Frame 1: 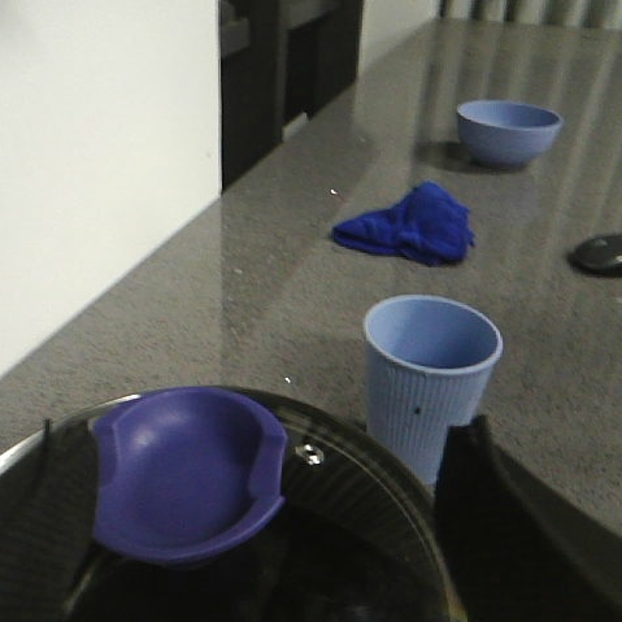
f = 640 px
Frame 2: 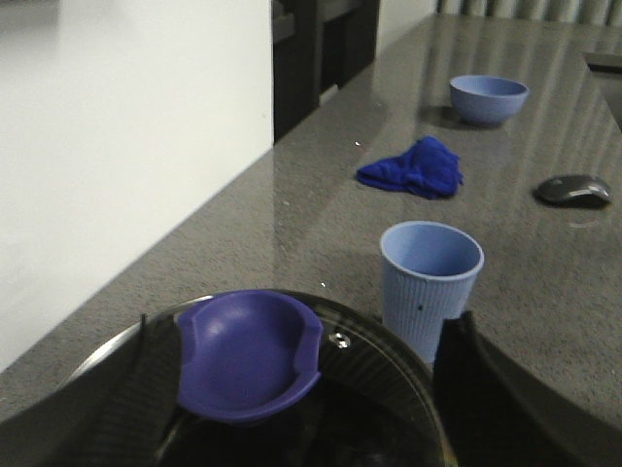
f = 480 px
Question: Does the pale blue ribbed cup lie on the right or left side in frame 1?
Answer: Right

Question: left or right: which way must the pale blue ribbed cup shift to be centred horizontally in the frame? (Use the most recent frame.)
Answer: Left

